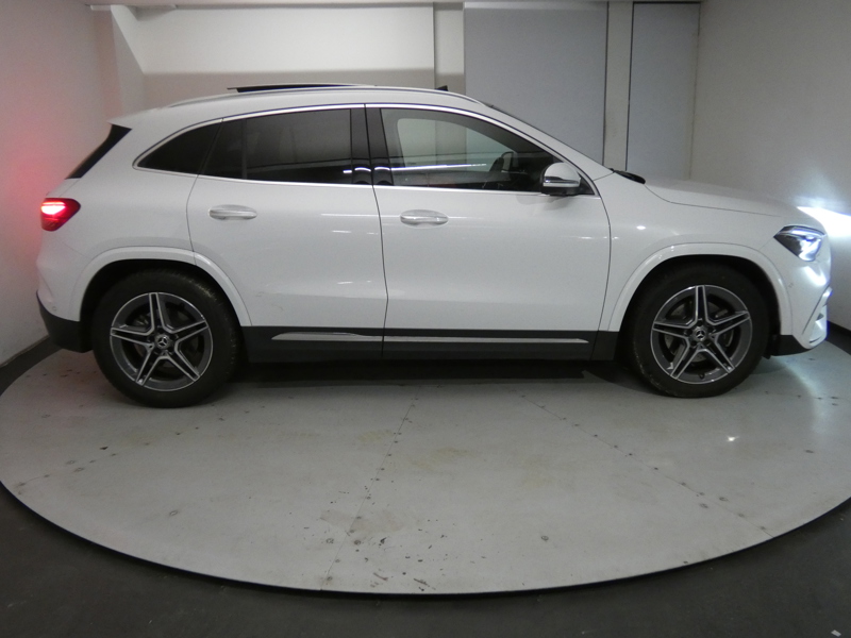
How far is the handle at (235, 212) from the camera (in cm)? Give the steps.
Opposite edges: (208, 212), (256, 212)
True size ~ 23.3 cm
Apparent size = 256 - 208 = 48 px
Focal length ~ 740 px
Depth = focal length * true size / apparent size = 740 * 23.3 / 48 = 359.2 cm
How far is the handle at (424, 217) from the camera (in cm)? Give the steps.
Opposite edges: (400, 217), (447, 217)
True size ~ 23.3 cm
Apparent size = 447 - 400 = 47 px
Depth = focal length * true size / apparent size = 740 * 23.3 / 47 = 366.9 cm
